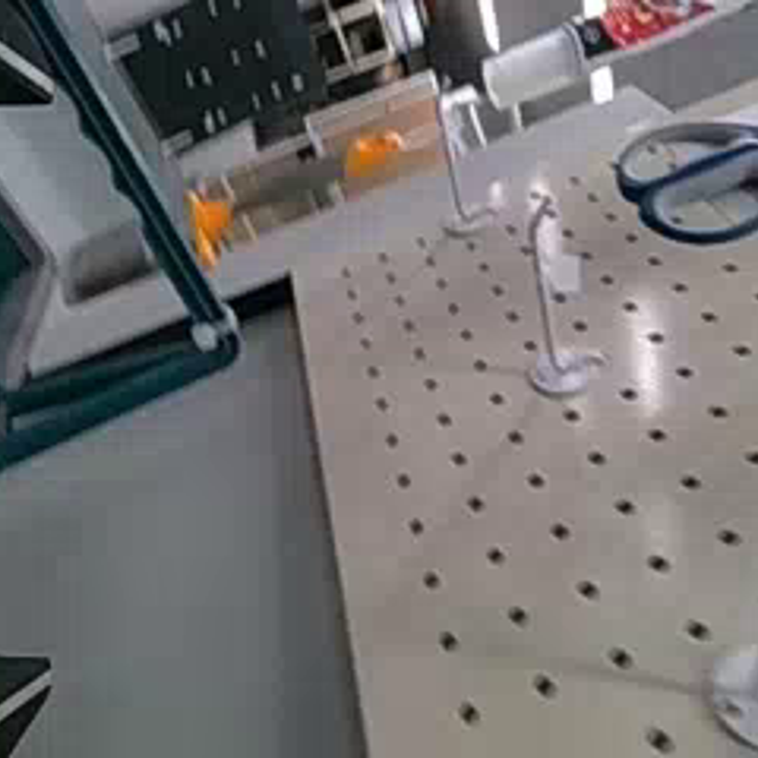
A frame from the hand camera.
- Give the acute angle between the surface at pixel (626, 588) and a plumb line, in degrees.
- 89°.
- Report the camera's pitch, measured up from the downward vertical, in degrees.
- 50°.
